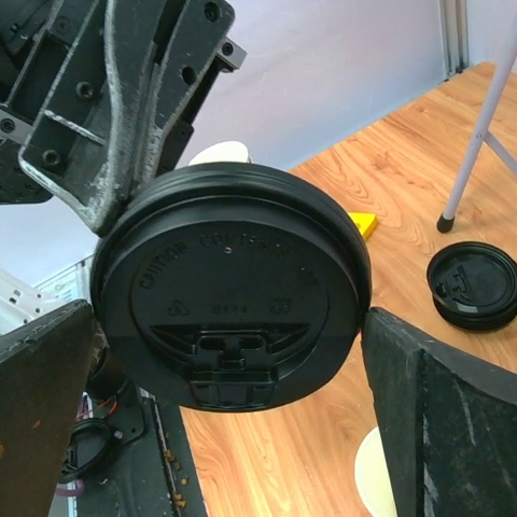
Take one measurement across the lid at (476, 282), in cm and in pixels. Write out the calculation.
True size ≈ 9.9 cm
Endpoints: (476, 242), (476, 331)
Size in pixels = 331 - 242 = 89 px
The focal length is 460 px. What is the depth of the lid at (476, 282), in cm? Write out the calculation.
Distance from the camera = focal length * true size / size in pixels = 460 * 9.9 / 89 = 51.2 cm
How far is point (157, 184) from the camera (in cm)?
12.7
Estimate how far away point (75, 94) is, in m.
0.182
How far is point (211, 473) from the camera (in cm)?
52.1
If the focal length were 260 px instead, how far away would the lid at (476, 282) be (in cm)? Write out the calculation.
Distance from the camera = focal length * true size / size in pixels = 260 * 9.9 / 89 = 28.9 cm
